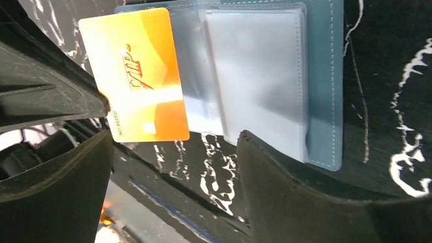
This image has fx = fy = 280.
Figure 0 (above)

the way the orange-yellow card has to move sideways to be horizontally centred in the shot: right.
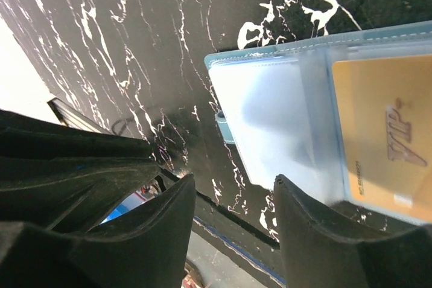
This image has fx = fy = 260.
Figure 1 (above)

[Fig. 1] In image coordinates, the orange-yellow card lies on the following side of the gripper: right.
